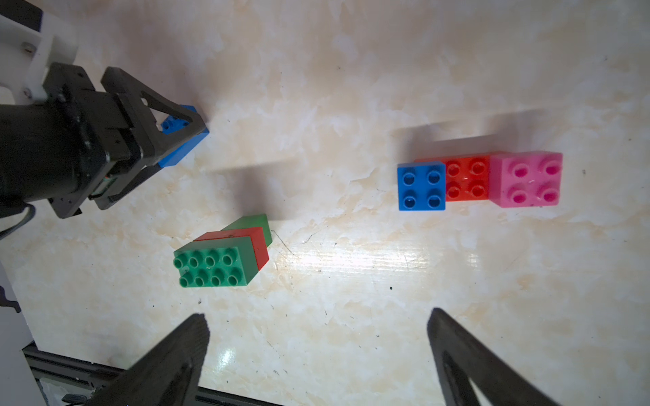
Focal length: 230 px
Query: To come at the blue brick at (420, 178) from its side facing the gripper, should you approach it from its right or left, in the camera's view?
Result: left
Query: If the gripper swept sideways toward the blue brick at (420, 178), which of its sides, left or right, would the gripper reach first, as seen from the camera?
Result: left
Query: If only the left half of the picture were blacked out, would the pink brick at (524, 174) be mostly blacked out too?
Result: no
